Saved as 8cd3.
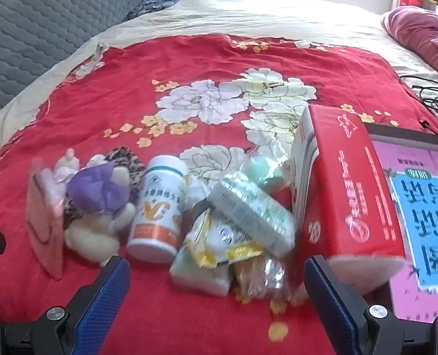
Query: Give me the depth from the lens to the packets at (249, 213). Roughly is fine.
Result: 19 cm
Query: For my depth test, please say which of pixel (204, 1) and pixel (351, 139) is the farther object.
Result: pixel (204, 1)
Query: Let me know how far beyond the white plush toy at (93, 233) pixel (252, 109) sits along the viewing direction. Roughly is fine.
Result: 19 cm
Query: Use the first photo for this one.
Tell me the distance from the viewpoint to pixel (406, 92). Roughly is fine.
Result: 49 cm
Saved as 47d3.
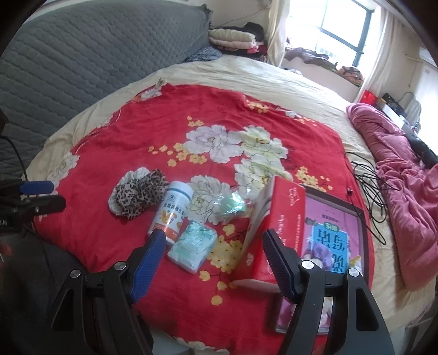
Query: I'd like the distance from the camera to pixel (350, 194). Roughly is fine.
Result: 38 cm
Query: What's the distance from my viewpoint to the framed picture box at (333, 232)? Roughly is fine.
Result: 31 cm
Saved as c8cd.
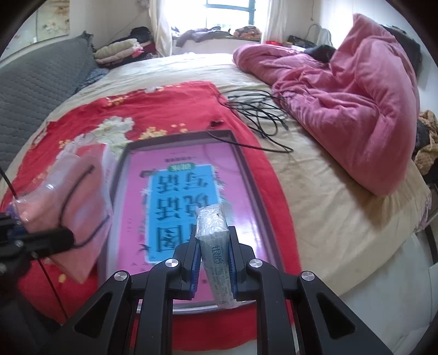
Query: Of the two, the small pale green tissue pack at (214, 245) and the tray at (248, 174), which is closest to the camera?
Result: the small pale green tissue pack
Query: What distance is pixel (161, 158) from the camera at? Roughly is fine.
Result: 32 cm
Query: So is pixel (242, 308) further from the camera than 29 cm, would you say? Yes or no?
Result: no
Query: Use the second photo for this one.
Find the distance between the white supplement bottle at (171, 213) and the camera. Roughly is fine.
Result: 27 cm
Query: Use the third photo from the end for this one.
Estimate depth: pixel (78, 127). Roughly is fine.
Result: 41 cm
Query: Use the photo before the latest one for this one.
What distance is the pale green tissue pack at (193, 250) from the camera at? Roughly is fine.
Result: 25 cm
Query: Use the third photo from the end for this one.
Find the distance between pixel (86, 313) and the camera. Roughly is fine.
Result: 7 cm
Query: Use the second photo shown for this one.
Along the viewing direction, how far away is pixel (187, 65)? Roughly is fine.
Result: 91 cm
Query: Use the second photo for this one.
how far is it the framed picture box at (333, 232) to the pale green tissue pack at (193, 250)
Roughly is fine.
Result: 31 cm
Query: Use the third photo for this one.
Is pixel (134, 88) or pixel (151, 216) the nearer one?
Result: pixel (151, 216)
